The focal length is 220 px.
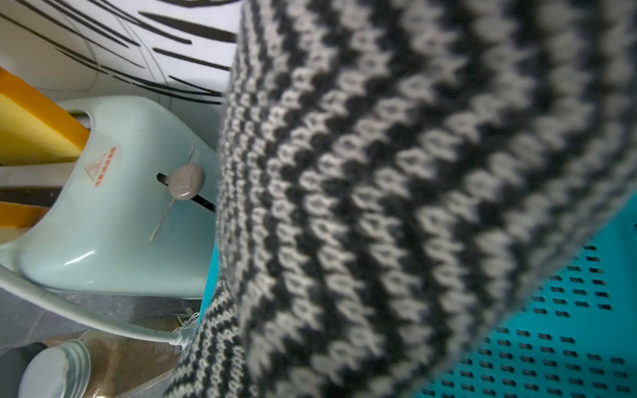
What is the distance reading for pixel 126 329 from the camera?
15.9 centimetres

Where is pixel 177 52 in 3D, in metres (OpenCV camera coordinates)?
(-0.105, -0.106, 0.172)

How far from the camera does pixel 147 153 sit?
0.14 metres

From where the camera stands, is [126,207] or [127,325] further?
[127,325]

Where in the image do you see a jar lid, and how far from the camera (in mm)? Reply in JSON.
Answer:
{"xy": [55, 369], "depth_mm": 150}

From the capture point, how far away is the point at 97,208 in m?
0.12

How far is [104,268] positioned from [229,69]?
0.519 ft

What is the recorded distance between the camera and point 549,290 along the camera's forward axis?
19.6 centimetres

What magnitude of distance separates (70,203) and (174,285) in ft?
0.29

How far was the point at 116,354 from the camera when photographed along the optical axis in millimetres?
177

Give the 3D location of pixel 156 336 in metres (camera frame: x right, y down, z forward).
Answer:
(-0.126, 0.103, 0.179)

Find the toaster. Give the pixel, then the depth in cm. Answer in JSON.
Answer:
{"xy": [114, 223], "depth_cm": 12.7}

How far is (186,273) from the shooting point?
18.1cm

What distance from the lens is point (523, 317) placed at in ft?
0.64

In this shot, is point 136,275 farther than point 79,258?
Yes

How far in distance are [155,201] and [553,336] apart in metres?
0.33

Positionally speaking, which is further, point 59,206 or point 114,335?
point 114,335

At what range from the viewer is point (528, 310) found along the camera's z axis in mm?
195

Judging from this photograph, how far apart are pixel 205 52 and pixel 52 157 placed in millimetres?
129
